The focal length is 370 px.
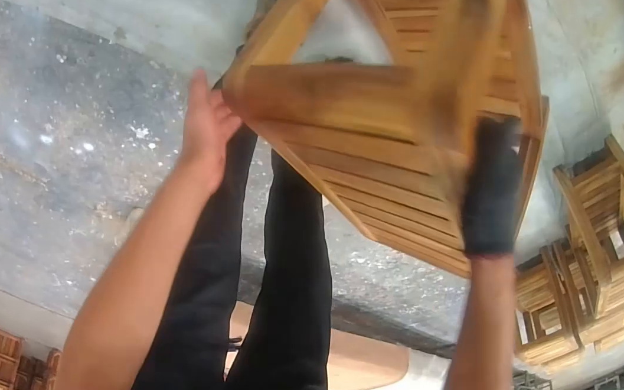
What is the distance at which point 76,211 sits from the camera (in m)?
1.205

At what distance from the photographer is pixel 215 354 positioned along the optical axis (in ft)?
1.349

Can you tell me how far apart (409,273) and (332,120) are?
4.662 feet

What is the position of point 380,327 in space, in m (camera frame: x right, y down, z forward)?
(0.451, 0.810, 2.149)

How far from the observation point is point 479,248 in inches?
11.83

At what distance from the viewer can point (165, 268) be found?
0.344 m

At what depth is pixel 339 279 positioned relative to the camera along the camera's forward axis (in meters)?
1.663

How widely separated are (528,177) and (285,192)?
0.486 metres

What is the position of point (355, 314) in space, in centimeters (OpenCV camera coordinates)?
(26.6, 67.0, 200.0)

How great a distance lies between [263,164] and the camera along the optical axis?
3.585 ft

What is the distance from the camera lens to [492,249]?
0.969ft

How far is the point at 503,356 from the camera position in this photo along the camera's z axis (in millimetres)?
285

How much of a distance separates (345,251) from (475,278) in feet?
3.876

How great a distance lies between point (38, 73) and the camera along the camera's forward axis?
74.6 cm

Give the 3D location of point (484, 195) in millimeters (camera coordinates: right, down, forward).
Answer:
(144, -2, 277)

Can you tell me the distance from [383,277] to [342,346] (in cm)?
36.8
